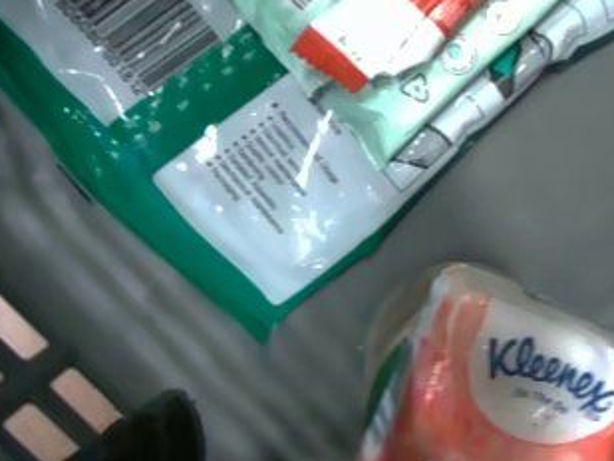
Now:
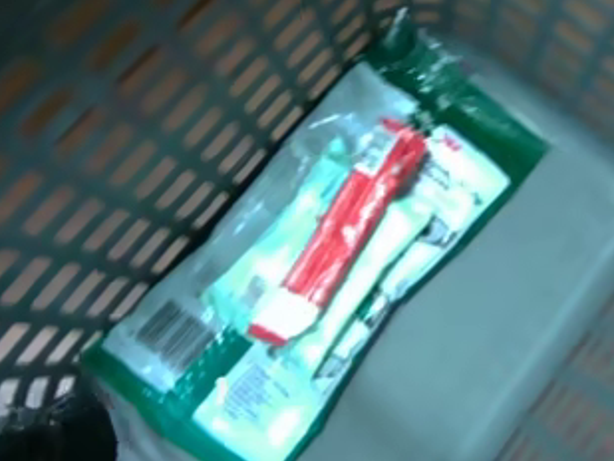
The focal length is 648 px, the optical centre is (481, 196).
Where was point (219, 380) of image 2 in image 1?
[213, 124]
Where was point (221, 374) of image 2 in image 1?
[218, 114]
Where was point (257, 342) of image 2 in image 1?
[297, 71]
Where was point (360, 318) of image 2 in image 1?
[493, 76]
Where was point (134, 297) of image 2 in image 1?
out of view
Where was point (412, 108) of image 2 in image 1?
out of view
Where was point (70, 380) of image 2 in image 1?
out of view
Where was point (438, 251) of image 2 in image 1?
out of view
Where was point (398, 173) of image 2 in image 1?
out of view
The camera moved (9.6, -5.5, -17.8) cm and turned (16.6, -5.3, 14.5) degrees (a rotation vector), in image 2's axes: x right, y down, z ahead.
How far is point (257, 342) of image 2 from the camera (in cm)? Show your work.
Same point in image 1: (297, 71)
Lens distortion: small
Without the rotation = (297, 71) rotated by (-16.6, 5.3, -14.5) degrees = (359, 301)
Disparity in x = 359 - 257 = 102 px
Pixels from centre = 359 - 481 = -122 px
Depth = (focal length × move right - pixels from centre × move ahead) / disparity = (648 × 9.6 - (-122) × (-17.8)) / 102 = (6220.8 - 2171.6) / 102 = 4049.2 / 102 = 39.7 cm
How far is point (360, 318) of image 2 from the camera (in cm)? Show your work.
Same point in image 1: (493, 76)
Lens distortion: small
Without the rotation = (493, 76) rotated by (-16.6, 5.3, -14.5) degrees = (546, 257)
Disparity in x = 546 - 360 = 186 px
Pixels from centre = 546 - 481 = 65 px
Depth = (focal length × move right - pixels from centre × move ahead) / disparity = (648 × 9.6 - 65 × (-17.8)) / 186 = (6220.8 - (-1157)) / 186 = 7377.8 / 186 = 39.7 cm
